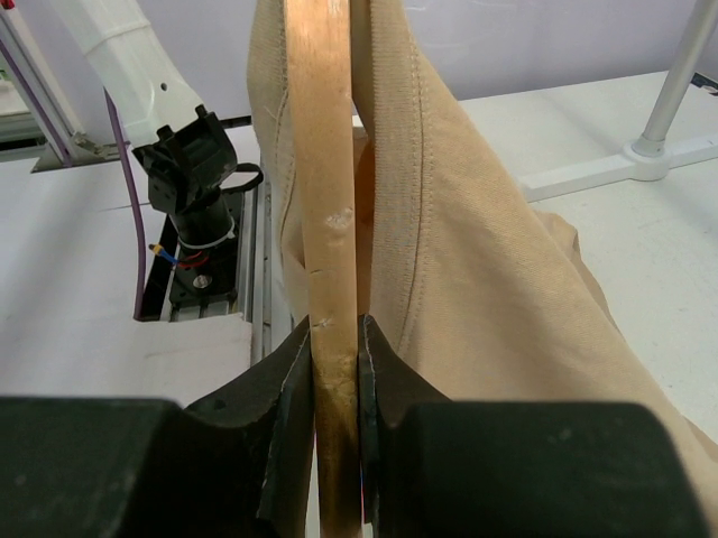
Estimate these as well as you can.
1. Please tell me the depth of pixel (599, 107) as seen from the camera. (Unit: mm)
about 684 mm
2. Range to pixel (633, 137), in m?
about 0.612 m
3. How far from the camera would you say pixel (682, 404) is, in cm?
about 33.1 cm
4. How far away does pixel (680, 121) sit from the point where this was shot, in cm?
about 63.0 cm
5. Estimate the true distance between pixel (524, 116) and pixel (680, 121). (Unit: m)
about 0.216 m
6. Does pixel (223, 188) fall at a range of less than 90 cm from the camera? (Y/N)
Y
